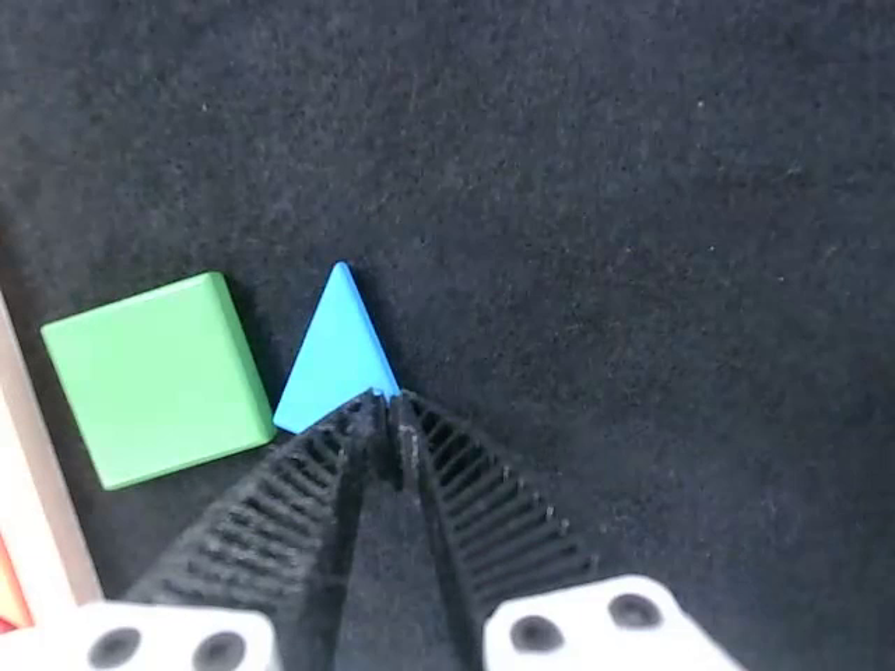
Query: When passing the light blue triangle over to the green square, does the object travel rightward in the photo?
Result: no
Query: Would a coin placed midway between the light blue triangle and the green square be on the right of the green square in the photo?
Result: yes
